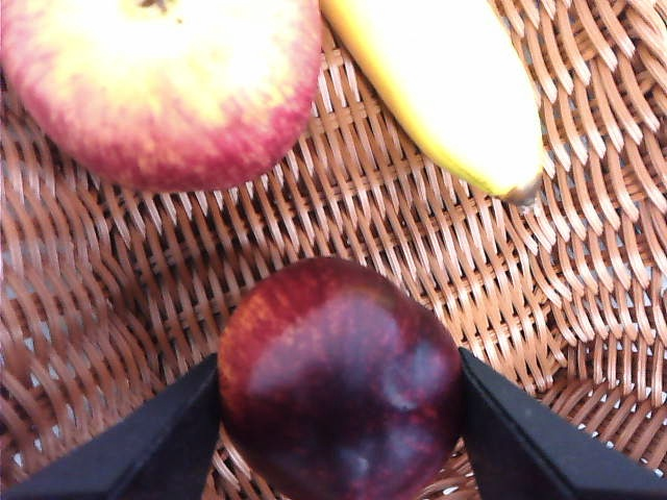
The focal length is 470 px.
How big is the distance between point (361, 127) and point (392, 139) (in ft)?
0.038

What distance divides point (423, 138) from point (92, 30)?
0.283ft

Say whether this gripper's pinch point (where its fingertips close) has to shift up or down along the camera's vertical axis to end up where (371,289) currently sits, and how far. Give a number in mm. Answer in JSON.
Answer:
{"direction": "up", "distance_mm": 21}

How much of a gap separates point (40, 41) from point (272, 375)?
81mm

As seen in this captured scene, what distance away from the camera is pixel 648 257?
5.43 inches

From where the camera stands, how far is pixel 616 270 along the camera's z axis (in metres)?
0.146

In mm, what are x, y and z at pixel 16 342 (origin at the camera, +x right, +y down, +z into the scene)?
(-77, 22, 113)

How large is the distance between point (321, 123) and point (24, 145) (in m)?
0.088

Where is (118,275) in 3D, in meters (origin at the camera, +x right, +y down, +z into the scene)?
(-0.070, 0.008, 0.149)

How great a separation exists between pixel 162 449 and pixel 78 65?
7.5cm

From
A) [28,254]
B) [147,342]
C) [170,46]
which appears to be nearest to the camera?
[170,46]

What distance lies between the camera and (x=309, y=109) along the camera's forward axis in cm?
11.8

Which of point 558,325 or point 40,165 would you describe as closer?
point 40,165

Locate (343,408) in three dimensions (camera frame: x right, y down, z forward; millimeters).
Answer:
(0, 33, 99)

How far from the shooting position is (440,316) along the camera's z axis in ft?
0.551

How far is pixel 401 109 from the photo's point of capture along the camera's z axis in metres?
0.138

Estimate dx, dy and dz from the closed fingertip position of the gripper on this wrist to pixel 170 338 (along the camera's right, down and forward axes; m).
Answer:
(-0.057, -0.001, 0.034)

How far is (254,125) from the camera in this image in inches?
4.20

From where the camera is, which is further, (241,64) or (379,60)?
(379,60)

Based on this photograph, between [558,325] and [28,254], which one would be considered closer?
[28,254]

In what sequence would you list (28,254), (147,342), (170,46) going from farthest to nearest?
(147,342)
(28,254)
(170,46)

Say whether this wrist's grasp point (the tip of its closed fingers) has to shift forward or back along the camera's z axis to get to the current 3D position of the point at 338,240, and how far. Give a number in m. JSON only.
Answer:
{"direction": "forward", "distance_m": 0.040}

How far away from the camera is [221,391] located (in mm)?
106

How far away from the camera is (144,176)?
0.106 m

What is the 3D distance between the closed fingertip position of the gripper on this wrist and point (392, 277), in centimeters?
5.1

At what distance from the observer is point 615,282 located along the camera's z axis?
0.148m

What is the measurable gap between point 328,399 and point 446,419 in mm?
26
